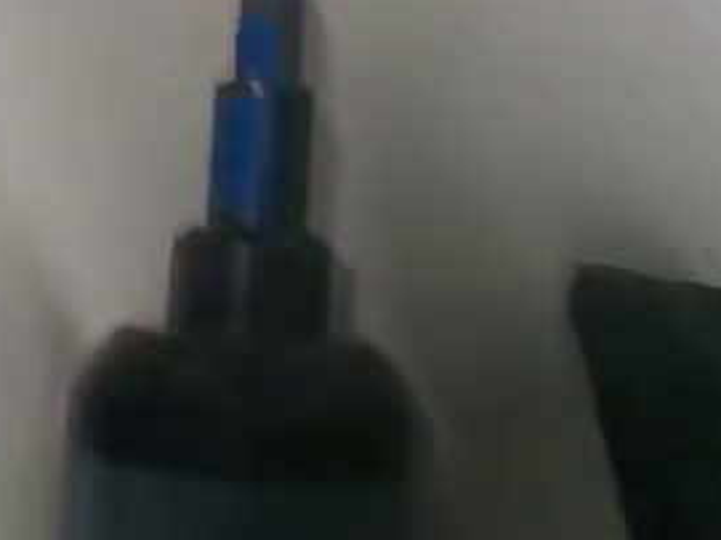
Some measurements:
Euclidean distance the point at (650, 416) to the point at (301, 331) (m): 0.03
estimated 3D distance, the point at (496, 424) to the point at (650, 458) (m): 0.02
dist the point at (293, 333) to the point at (709, 360) (m): 0.03
sensor-to-point at (301, 331) distance (m): 0.09
the point at (293, 333) observed depth (m): 0.09
